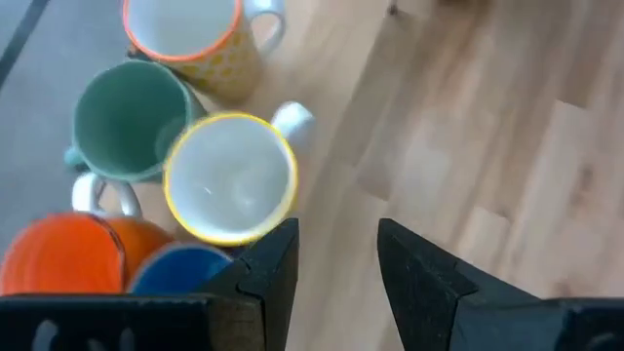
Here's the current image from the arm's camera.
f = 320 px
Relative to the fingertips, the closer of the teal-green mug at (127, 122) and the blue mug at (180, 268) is the blue mug.
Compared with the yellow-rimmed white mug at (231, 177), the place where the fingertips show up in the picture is lower.
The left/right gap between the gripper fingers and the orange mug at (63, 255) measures 0.181 m to the left.
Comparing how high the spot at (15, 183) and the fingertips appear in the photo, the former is higher.
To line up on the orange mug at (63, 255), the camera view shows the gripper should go down.
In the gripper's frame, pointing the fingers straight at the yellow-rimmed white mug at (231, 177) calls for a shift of 0.069 m to the left and 0.020 m down.
